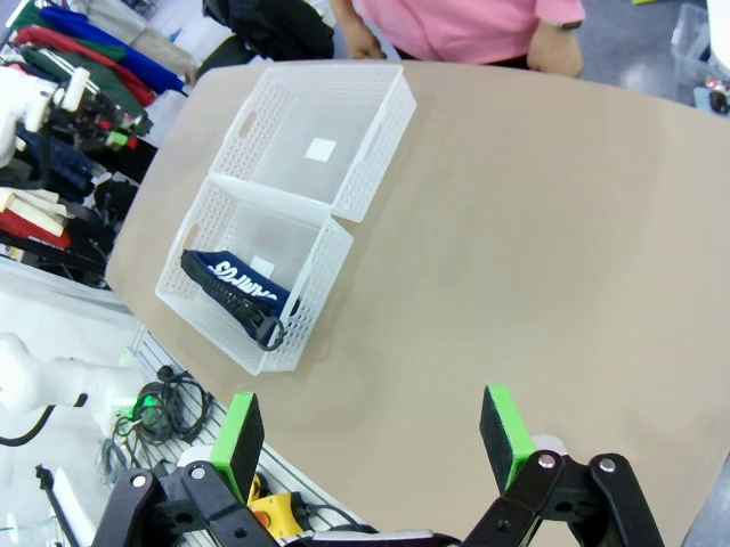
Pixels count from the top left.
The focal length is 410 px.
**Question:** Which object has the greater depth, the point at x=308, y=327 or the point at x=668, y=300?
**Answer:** the point at x=308, y=327

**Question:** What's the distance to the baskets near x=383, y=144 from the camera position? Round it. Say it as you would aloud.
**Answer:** fifty-two centimetres

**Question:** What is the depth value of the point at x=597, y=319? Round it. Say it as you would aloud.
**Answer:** thirty-six centimetres

